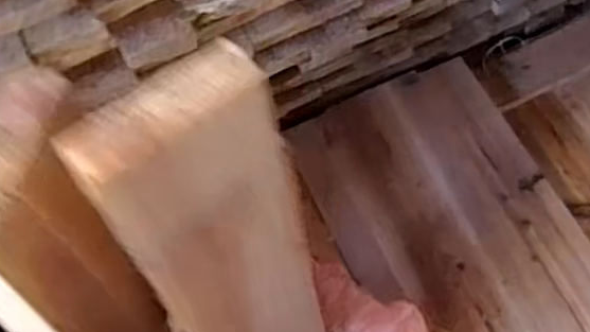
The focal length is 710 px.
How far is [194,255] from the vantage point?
274 mm

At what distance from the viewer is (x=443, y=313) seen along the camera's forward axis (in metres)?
0.767

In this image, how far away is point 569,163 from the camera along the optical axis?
0.846m

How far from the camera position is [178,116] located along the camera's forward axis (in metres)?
0.216

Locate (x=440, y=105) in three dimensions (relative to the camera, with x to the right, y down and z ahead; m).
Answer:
(0.178, -0.074, 0.852)

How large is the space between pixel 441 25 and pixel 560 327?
370 millimetres

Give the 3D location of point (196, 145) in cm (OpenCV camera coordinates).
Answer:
(-3.1, -0.7, 22.8)

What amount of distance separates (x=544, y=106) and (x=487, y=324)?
29.2 centimetres

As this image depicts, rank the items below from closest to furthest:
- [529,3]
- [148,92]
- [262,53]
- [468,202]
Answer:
1. [148,92]
2. [262,53]
3. [468,202]
4. [529,3]

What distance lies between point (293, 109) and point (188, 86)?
24.64 inches

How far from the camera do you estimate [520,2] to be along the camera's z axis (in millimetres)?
873

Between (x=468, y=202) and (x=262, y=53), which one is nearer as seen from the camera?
(x=262, y=53)

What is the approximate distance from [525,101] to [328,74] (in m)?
0.250

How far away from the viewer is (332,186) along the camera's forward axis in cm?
84.2

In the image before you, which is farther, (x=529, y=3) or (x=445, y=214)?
(x=529, y=3)

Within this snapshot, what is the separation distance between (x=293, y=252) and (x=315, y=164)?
0.533m

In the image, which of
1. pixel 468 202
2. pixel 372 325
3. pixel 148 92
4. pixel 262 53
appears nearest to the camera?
pixel 148 92

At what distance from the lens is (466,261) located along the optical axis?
77.6 centimetres

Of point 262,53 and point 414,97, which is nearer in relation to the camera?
point 262,53

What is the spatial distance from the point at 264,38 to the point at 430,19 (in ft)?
0.801

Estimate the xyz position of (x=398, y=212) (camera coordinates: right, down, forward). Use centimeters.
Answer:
(12.0, 5.2, 81.8)

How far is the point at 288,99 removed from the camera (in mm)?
830

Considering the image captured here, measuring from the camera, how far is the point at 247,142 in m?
0.244
